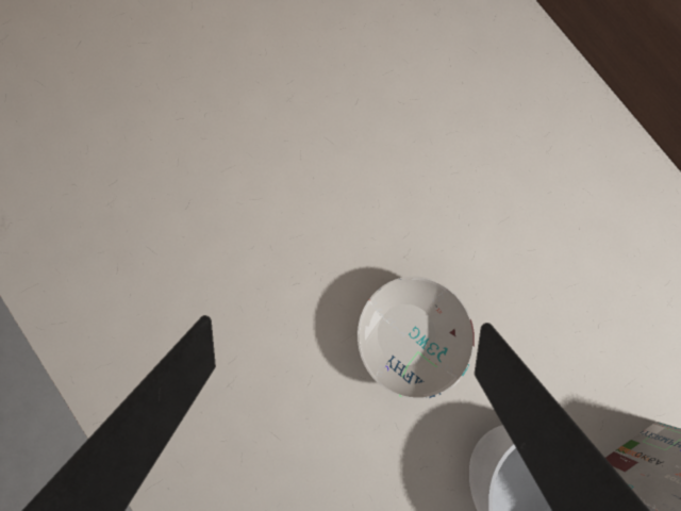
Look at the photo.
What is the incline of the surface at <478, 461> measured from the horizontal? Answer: 79 deg
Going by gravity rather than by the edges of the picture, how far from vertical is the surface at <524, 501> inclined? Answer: 90 deg
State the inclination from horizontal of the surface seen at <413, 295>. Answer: 44 deg
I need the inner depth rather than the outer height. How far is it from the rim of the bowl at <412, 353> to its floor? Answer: 3.7 cm
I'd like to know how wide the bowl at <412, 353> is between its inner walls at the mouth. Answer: 11.8 cm
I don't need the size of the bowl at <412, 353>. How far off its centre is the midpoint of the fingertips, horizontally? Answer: 10.0 cm
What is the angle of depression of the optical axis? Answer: 79 deg
